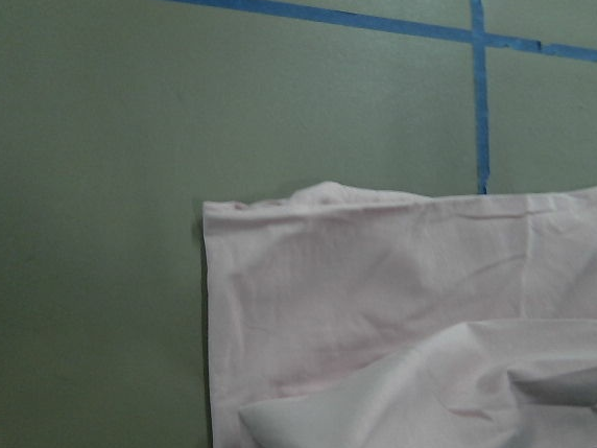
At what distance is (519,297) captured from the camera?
30.5 centimetres

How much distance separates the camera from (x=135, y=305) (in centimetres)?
26.6

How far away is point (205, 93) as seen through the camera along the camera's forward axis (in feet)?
0.964

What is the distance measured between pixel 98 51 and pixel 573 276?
327mm

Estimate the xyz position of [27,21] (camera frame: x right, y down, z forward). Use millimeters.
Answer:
(-156, -116, 284)

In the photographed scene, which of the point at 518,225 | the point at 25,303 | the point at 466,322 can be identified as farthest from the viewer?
the point at 518,225

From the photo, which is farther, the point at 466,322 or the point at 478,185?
the point at 478,185

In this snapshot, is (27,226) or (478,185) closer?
(27,226)

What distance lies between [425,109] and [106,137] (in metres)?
0.197

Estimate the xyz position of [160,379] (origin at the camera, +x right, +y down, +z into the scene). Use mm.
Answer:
(-75, 84, 262)

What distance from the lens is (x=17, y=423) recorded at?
0.810 feet

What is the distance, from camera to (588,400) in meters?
0.275

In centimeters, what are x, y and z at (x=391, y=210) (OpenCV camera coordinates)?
(5.8, -0.8, 30.1)

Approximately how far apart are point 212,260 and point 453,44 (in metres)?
0.217

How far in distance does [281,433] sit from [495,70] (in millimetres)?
271

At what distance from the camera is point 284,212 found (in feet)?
0.942

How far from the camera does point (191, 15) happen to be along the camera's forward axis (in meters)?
0.302

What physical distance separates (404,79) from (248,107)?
0.343 feet

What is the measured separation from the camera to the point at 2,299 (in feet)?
0.840

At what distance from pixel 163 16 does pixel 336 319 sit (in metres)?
0.209

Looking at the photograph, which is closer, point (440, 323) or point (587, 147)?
point (440, 323)

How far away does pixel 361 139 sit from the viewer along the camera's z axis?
0.307m

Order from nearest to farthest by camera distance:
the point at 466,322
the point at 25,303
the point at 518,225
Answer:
the point at 25,303
the point at 466,322
the point at 518,225
